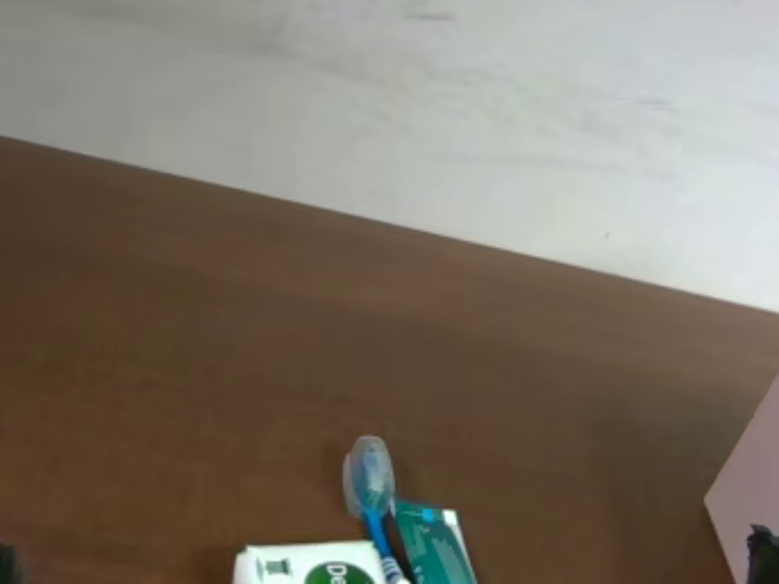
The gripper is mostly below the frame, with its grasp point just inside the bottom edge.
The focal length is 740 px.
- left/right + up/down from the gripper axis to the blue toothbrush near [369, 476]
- Left 1.0 cm; down 13.6 cm.
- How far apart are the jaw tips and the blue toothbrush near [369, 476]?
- About 23.8 cm.
